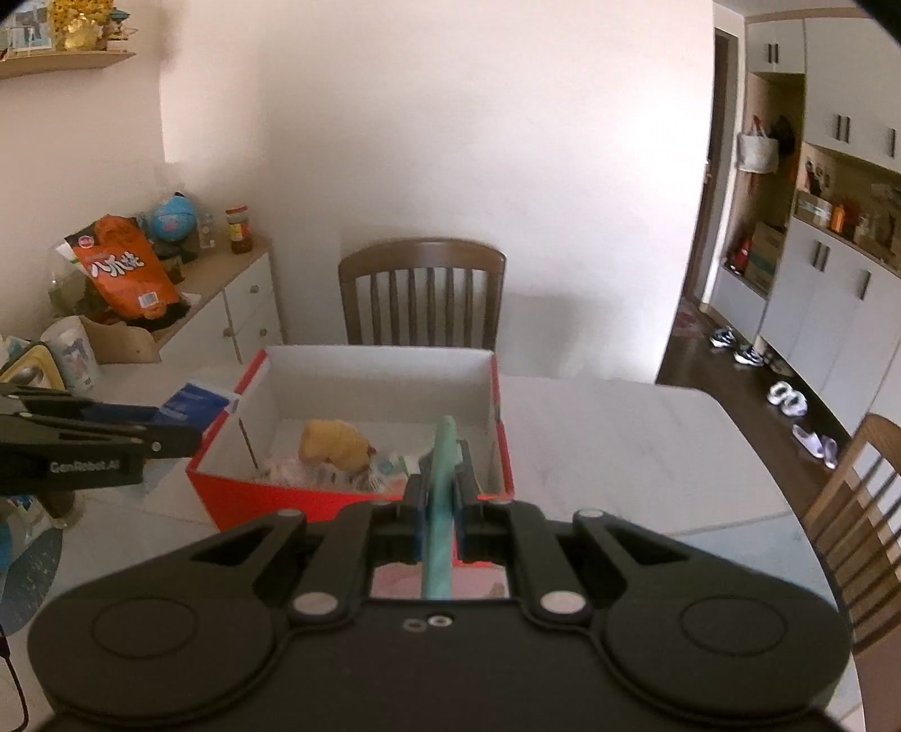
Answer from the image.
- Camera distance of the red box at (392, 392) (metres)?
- Looks like 0.50 metres.
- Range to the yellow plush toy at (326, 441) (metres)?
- It's roughly 0.40 metres from the lens.
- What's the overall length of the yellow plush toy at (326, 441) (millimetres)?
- Roughly 71 millimetres.
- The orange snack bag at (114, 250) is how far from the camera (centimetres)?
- The camera is 54 centimetres from the orange snack bag at (114, 250).
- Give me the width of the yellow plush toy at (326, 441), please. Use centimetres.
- About 4 centimetres, judging by the image.
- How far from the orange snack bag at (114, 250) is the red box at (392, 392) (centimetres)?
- My estimate is 56 centimetres.
